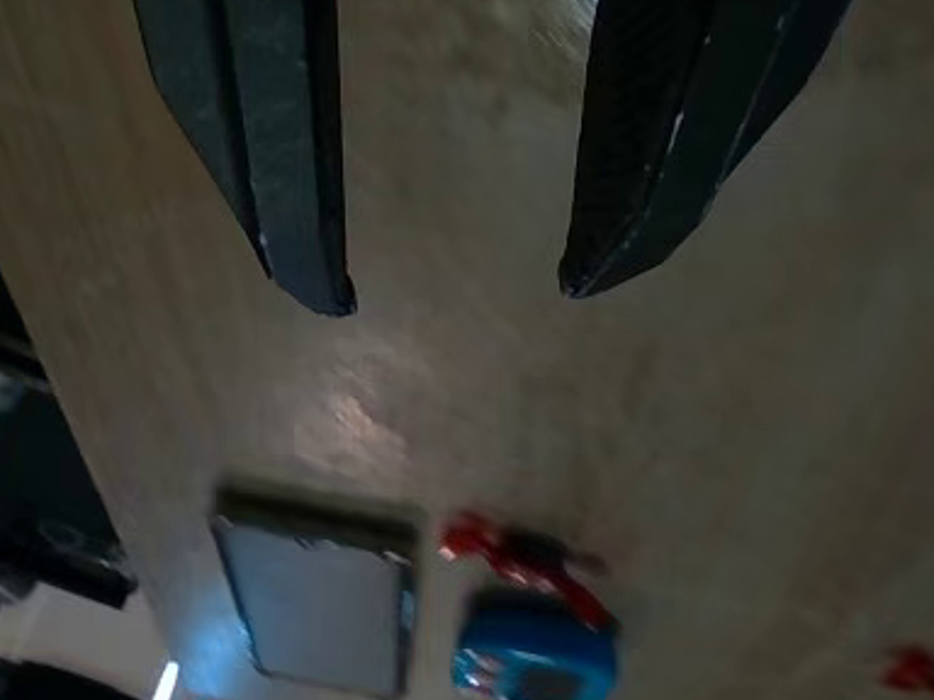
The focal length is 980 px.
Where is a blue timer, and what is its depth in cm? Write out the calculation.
Location: (526, 657)
Endpoints: (463, 631), (617, 678)
Size in pixels = √((617 - 463)² + (678 - 631)²) = 161 px
Actual size ≈ 5.7 cm
Distance = focal length × actual size / size in pixels = 980 × 5.7 / 161 = 34.7 cm
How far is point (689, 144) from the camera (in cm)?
7.8
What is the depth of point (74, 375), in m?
0.284
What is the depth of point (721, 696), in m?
0.384
